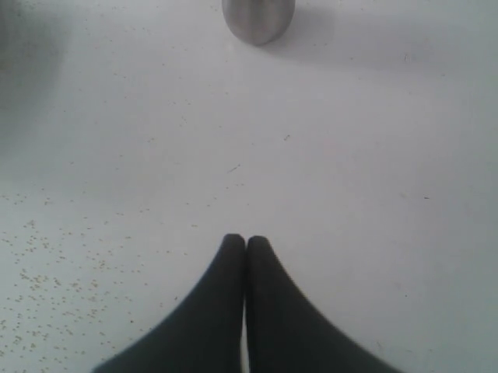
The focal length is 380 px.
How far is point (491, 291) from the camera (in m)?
0.330
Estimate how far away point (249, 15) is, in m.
0.374
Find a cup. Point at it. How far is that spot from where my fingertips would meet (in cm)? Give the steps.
Where the fingertips would meet: pixel (246, 272), depth ≈ 12.0 cm
Cup: pixel (258, 17), depth ≈ 37.4 cm
Ahead = object depth − fingertip depth = 37.4 − 12.0 = 25.4 cm
Right of the fingertips ≈ 1.1 cm
Down from the fingertips ≈ -18.1 cm
Distance = √(ahead² + right² + down²) = √(25.4² + 1.1² + (-18.1)²) = 31.2 cm
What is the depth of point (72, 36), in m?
0.421
